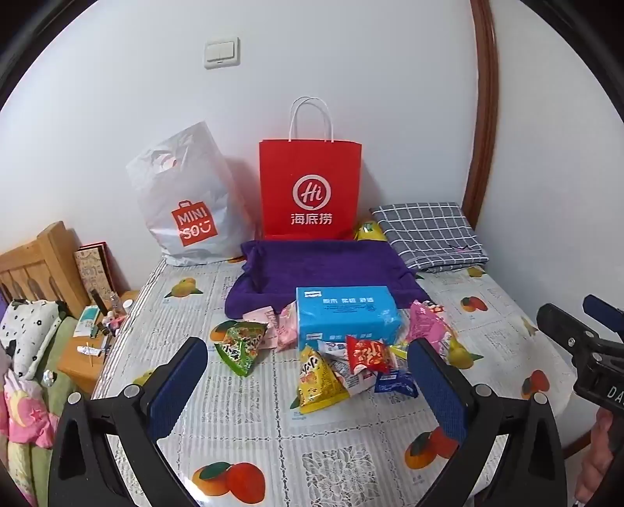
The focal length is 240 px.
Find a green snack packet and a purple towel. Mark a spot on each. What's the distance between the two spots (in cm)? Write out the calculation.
Green snack packet: at (239, 345), depth ≈ 31.1 cm
Purple towel: at (276, 268), depth ≈ 52.6 cm
Offset across the image ≈ 11.1 cm
Depth offset = 52.6 − 31.1 = 21.5 cm
Total distance = √(offset across the image² + depth offset²) = √(11.1² + 21.5²) = 24.2 cm
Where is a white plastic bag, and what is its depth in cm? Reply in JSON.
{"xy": [194, 211], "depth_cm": 46.2}
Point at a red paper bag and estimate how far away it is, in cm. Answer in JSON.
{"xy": [308, 178], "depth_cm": 49.5}
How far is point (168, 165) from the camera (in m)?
0.37
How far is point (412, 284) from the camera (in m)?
0.44
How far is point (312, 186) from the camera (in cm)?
50.5
